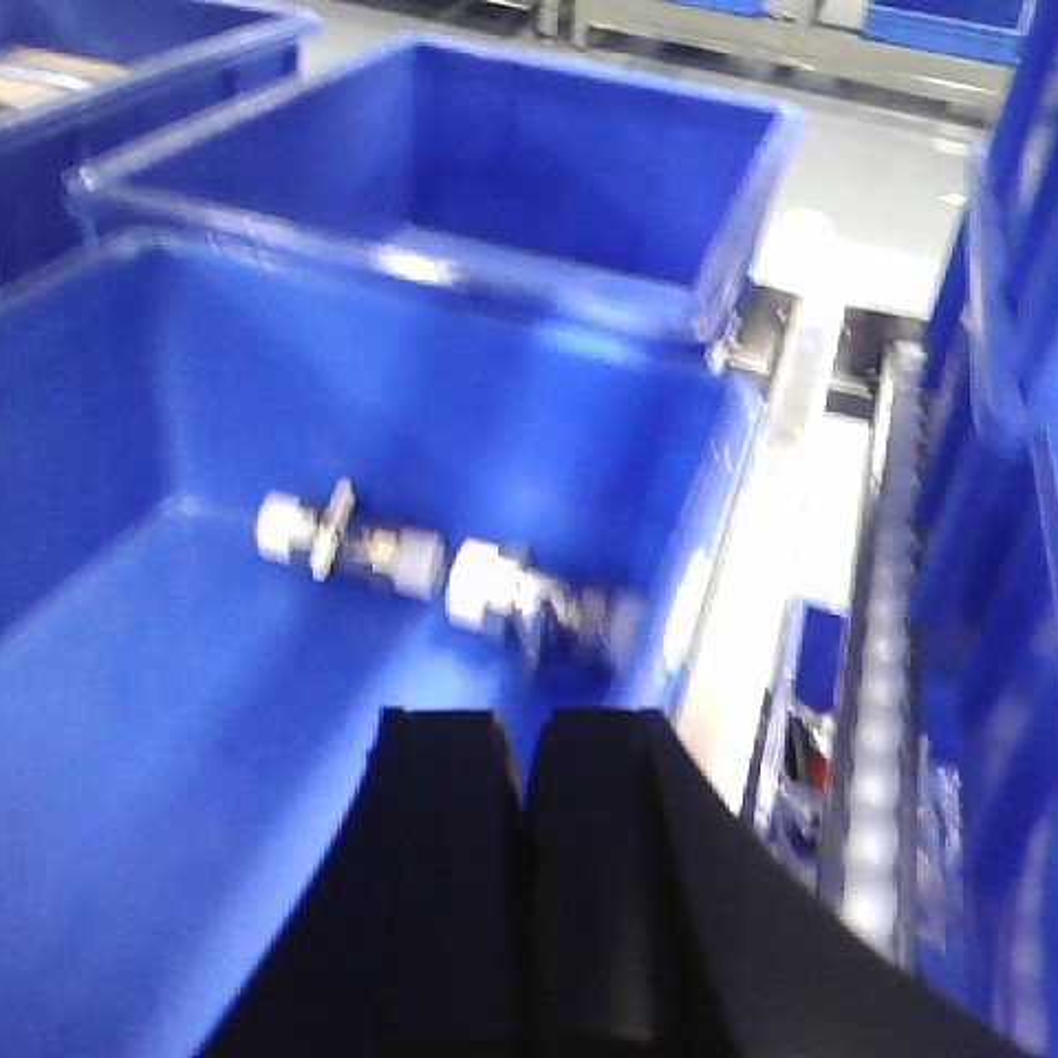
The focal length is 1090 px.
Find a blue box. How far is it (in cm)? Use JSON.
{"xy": [574, 188], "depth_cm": 97.7}
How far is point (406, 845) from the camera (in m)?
0.09
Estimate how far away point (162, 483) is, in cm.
61.9
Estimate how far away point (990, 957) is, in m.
0.42
